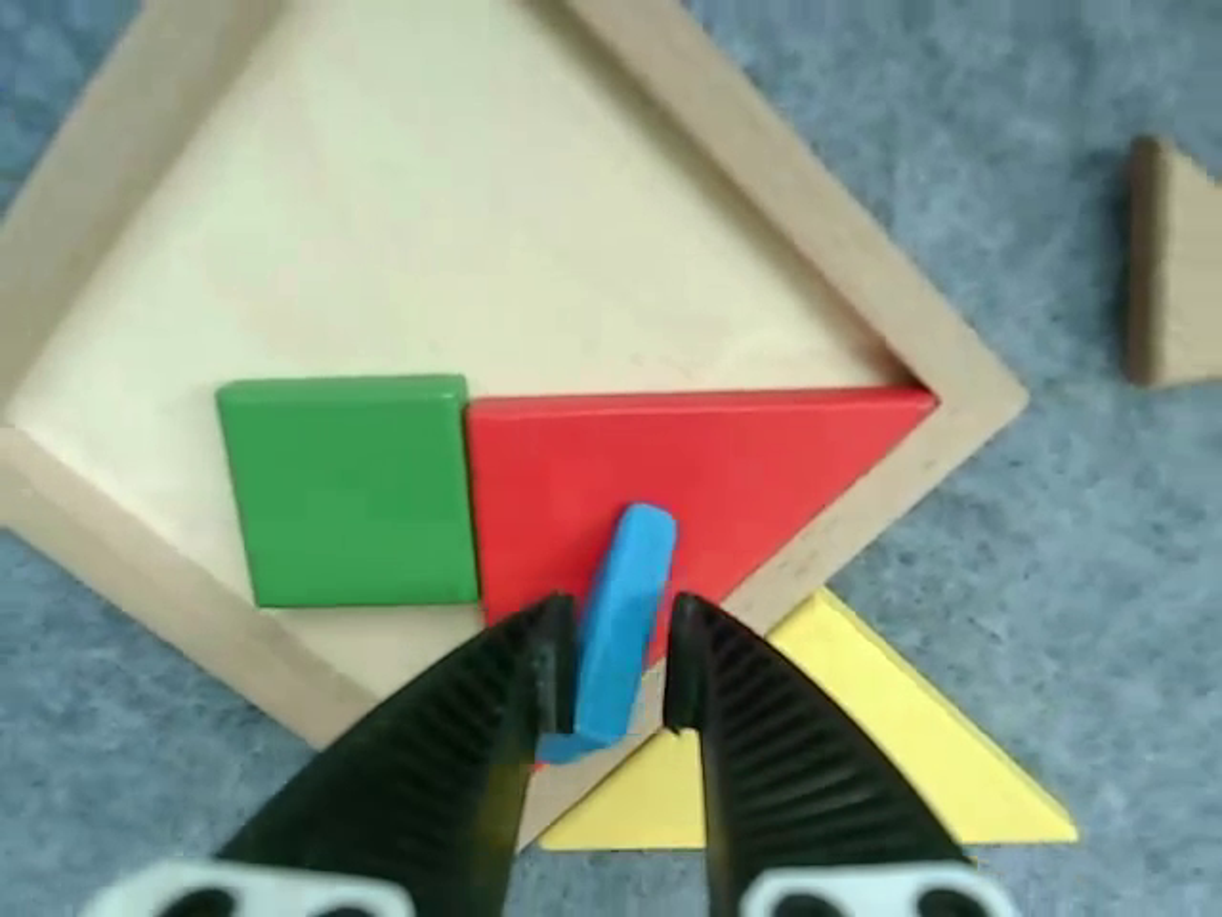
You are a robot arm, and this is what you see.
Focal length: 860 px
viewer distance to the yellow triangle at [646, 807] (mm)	147
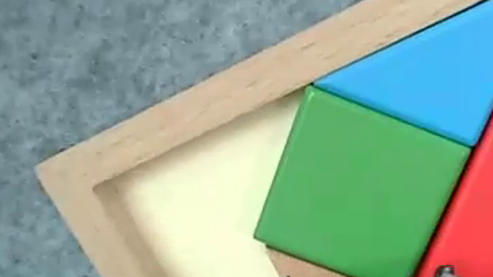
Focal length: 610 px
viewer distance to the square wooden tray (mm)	137
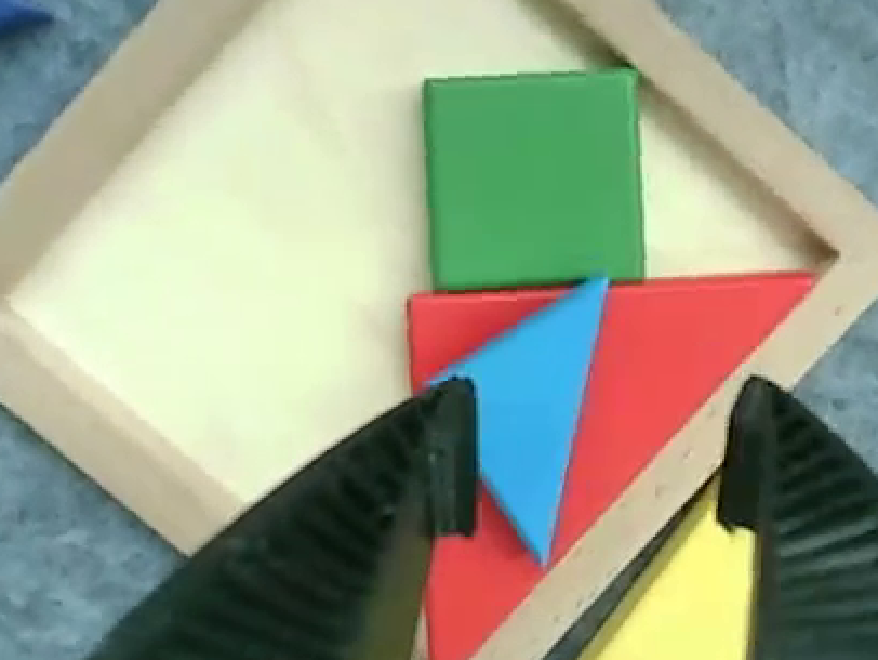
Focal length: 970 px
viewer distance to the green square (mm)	159
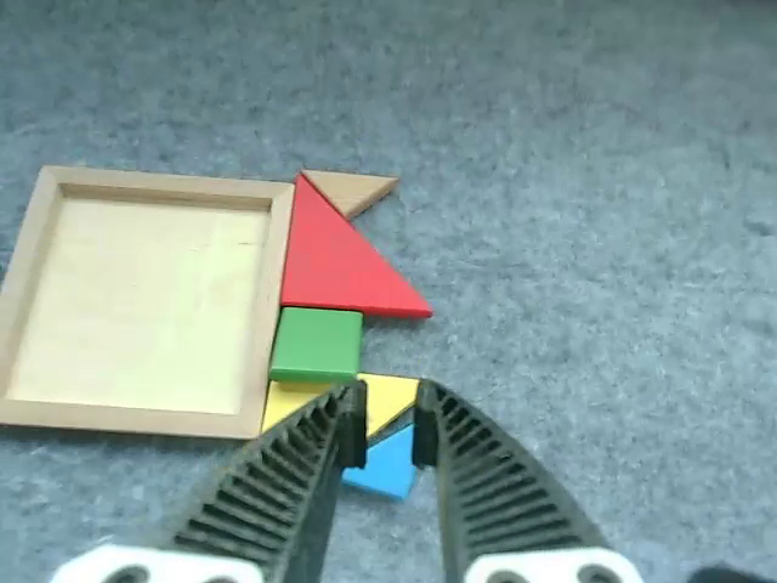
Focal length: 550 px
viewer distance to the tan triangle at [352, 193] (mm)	257
